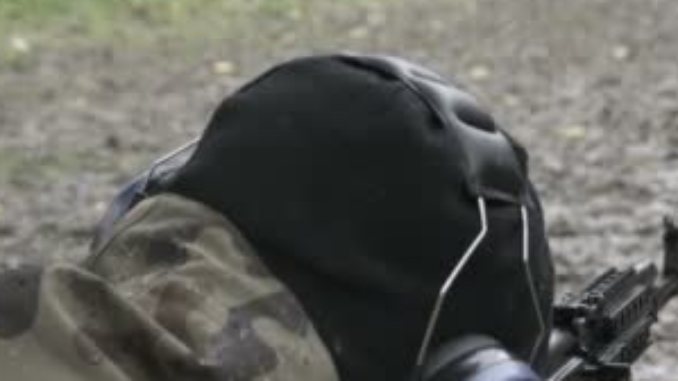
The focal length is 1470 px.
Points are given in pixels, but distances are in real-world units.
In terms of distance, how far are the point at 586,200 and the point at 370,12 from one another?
550cm

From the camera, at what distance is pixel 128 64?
7620 mm

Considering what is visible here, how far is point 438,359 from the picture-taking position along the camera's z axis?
138 centimetres

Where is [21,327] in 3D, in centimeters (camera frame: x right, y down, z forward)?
(-27, 12, 125)

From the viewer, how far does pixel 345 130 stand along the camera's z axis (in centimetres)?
142

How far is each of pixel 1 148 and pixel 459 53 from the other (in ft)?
11.0

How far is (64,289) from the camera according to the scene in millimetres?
1289

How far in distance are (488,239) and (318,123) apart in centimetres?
20

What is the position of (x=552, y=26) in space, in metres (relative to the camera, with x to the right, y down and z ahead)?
(1.39, -1.07, 9.65)

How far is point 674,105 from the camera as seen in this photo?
21.5 ft

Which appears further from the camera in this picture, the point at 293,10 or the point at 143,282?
the point at 293,10

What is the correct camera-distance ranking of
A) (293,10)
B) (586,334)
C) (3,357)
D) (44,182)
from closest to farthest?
1. (3,357)
2. (586,334)
3. (44,182)
4. (293,10)

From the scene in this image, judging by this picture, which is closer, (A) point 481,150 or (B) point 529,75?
(A) point 481,150

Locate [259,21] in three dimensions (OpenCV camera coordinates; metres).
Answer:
(-0.51, -1.08, 9.39)

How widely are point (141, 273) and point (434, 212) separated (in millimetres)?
284

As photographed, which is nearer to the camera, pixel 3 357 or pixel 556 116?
pixel 3 357

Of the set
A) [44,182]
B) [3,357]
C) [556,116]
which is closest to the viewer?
[3,357]

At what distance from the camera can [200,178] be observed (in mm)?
1434

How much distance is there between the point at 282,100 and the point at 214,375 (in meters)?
0.32

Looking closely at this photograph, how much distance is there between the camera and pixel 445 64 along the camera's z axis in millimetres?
7877

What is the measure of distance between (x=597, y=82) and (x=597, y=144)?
1.62 metres

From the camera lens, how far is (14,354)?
48.8 inches

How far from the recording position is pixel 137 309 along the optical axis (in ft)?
4.16
